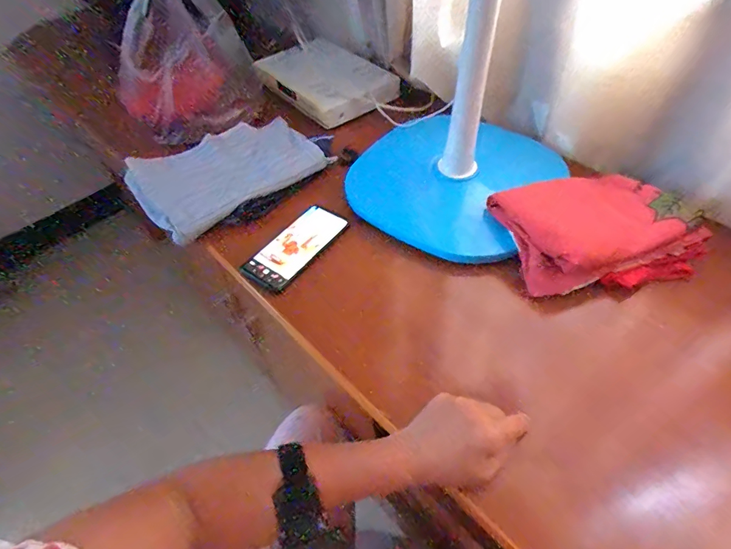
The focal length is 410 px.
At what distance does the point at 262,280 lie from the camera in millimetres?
546

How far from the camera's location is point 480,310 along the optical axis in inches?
37.41

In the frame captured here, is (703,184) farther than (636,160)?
No

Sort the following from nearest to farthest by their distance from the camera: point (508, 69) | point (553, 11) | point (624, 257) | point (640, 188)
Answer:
point (624, 257)
point (640, 188)
point (553, 11)
point (508, 69)

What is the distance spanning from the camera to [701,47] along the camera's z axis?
50.8 cm

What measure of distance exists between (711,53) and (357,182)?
476mm

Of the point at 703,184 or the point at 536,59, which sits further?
the point at 536,59

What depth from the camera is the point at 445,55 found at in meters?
0.682

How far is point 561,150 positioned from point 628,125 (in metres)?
0.108

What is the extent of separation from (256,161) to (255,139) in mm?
43

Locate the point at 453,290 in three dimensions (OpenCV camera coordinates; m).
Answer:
(0.207, 0.036, 0.966)

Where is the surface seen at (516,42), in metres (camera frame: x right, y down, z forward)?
(0.238, -0.366, 0.649)

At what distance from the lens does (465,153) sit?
1.969 ft

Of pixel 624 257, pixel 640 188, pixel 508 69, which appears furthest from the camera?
pixel 508 69

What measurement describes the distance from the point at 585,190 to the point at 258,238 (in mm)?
489

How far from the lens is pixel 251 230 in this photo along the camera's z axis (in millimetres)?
654

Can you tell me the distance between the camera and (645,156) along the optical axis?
0.609 meters

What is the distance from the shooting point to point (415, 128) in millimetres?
666

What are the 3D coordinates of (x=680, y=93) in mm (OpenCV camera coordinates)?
(420, -241, 547)

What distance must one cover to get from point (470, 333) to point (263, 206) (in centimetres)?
56.3

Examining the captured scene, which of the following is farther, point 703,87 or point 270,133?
point 270,133

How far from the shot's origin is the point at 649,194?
546 mm

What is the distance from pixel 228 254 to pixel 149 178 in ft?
0.568
